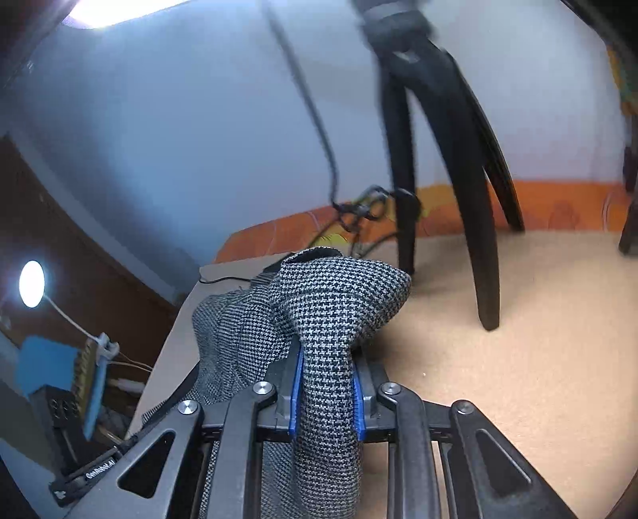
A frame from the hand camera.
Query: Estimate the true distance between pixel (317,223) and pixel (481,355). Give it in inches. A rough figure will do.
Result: Straight line: 10 in.
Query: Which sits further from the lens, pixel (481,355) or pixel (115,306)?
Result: Looks like pixel (115,306).
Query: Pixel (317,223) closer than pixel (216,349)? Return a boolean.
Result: false
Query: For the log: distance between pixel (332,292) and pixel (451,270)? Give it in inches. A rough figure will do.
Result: Looks like 4 in.
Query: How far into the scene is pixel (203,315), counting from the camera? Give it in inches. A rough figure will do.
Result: Depth: 8 in.
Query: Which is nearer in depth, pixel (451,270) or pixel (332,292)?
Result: The closer one is pixel (332,292).
